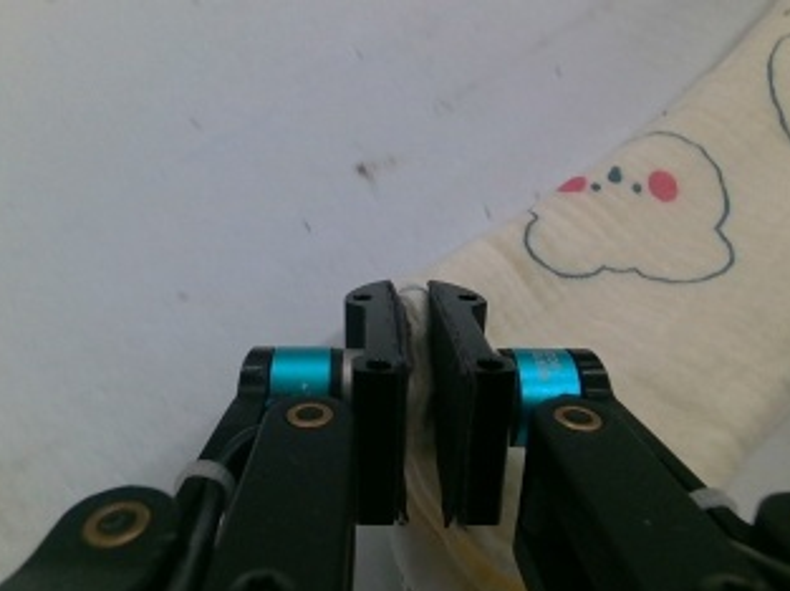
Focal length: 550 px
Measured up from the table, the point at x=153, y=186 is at 0.0 cm.
